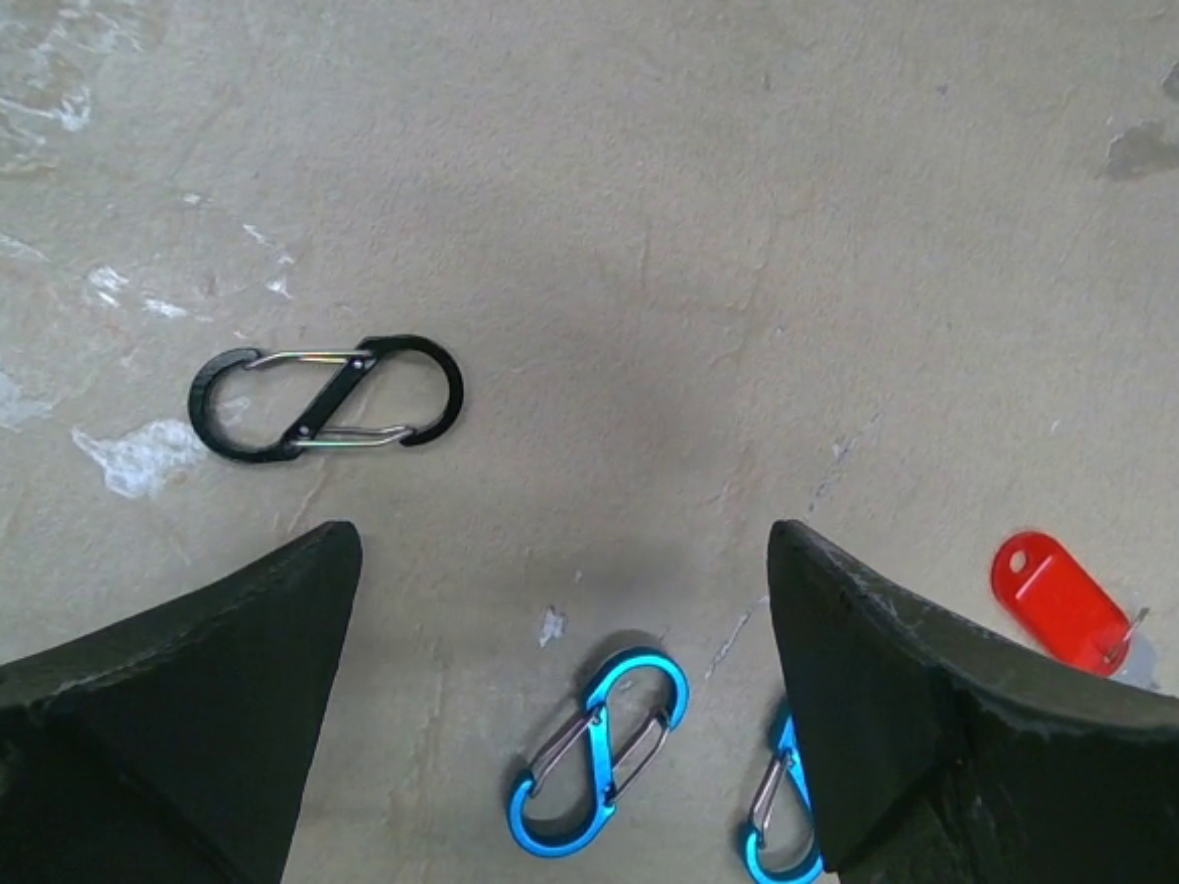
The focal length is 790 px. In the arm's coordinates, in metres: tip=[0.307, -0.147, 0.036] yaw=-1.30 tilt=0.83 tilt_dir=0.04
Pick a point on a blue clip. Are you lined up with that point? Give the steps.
Blue clip: at (539, 838)
Spot straight below the gripper: (539, 519)
Gap right in the picture ≈ 0.000 m
Gap up in the picture ≈ -0.072 m
Picture right, in the arm's axes = (cos(yaw), sin(yaw)) = (cos(-1.30), sin(-1.30)) = (0.267, -0.964)
Picture up, in the arm's axes = (-sin(yaw), cos(yaw)) = (0.964, 0.267)
Move = gap right × picture right + gap up × picture up = 0.000 × (0.267, -0.964) + (-0.072) × (0.964, 0.267) = (-0.069, -0.019) m
Goal = tip + move = (0.307, -0.147) + (-0.069, -0.019) = (0.238, -0.166) m
Length of the move = √((-0.069)² + (-0.019)²) = 0.072 m
Lined up (within 0.02 m)? 0.072 ≥ 0.02, so no
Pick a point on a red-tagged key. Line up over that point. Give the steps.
Red-tagged key: at (1040, 580)
Spot straight below the gripper: (539, 519)
Gap right in the picture ≈ 0.132 m
Gap up in the picture ≈ -0.022 m
Picture right, in the arm's axes = (cos(yaw), sin(yaw)) = (cos(-1.30), sin(-1.30)) = (0.267, -0.964)
Picture up, in the arm's axes = (-sin(yaw), cos(yaw)) = (0.964, 0.267)
Move = gap right × picture right + gap up × picture up = 0.132 × (0.267, -0.964) + (-0.022) × (0.964, 0.267) = (0.014, -0.133) m
Goal = tip + move = (0.307, -0.147) + (0.014, -0.133) = (0.321, -0.280) m
Length of the move = √(0.014² + (-0.133)²) = 0.134 m
Lined up already (within 0.02 m)? 0.134 ≥ 0.02, so no
